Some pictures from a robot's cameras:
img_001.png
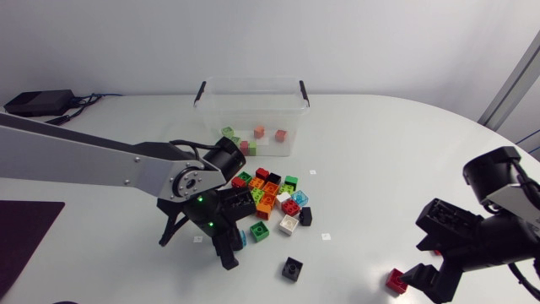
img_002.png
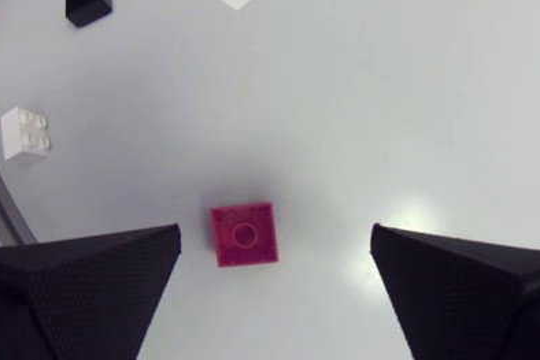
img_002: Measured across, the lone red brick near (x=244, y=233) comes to 3cm.
